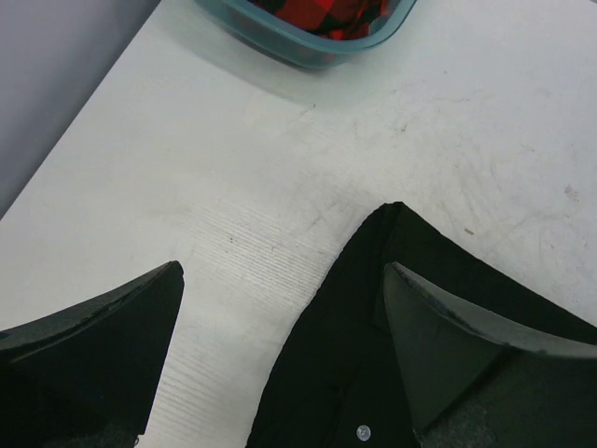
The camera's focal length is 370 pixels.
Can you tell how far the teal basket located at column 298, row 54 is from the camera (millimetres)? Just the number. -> 348
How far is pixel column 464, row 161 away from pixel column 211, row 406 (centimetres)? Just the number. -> 33.8
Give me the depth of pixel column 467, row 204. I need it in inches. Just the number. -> 14.6
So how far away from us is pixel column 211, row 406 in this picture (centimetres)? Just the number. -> 30.4
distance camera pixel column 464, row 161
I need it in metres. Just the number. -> 0.381
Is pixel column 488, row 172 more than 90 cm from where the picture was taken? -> no
